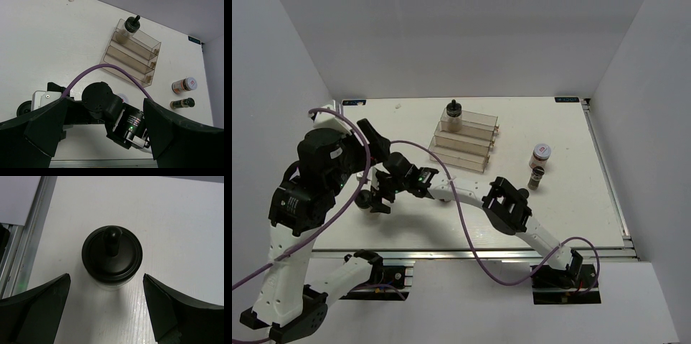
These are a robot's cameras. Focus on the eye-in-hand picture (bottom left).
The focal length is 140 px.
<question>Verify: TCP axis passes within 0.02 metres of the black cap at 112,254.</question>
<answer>Nope.</answer>
